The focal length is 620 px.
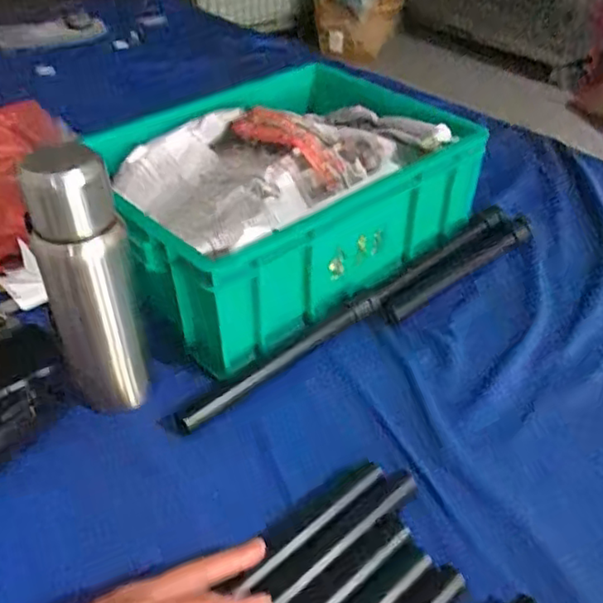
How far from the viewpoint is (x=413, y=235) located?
0.71 meters

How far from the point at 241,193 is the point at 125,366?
20.4 cm

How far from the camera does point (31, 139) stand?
2.499ft

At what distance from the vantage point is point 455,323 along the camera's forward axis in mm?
651

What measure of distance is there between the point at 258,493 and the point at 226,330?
0.14 meters

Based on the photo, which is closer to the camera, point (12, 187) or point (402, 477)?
point (402, 477)

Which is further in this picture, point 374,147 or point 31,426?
point 374,147

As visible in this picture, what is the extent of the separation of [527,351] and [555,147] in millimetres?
422

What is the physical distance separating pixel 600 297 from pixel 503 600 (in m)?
0.38

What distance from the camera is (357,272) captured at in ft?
2.19

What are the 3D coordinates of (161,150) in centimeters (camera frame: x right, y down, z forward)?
(-15.7, -16.9, 69.8)

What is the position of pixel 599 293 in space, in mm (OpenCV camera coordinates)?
(330, -9, 690)

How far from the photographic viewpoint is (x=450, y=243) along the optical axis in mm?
739

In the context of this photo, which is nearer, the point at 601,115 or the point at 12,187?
the point at 12,187

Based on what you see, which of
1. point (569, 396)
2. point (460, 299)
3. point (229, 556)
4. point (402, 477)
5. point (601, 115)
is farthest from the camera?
point (601, 115)

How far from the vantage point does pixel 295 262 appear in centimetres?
57.8

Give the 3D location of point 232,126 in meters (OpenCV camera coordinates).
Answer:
(-0.080, -0.203, 0.723)

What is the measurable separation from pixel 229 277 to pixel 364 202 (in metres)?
0.16

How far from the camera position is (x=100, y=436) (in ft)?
1.80

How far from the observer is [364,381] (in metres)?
0.59

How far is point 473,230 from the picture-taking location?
0.75 meters

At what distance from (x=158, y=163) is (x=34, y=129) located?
0.634 ft

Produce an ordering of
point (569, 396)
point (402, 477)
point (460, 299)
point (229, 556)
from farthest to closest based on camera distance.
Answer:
point (460, 299)
point (569, 396)
point (402, 477)
point (229, 556)
